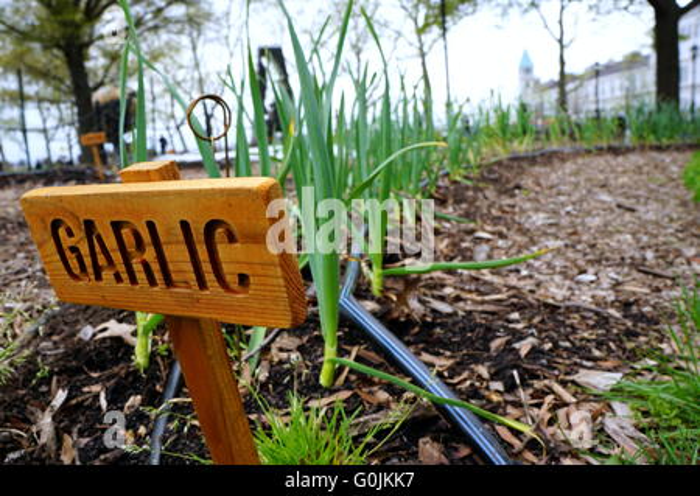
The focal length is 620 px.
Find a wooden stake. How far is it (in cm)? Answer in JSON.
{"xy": [204, 364], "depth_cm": 57.2}
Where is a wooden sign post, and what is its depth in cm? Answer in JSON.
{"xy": [175, 271], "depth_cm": 51.7}
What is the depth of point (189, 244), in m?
0.499
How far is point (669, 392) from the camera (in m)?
0.753
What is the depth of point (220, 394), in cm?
57.7
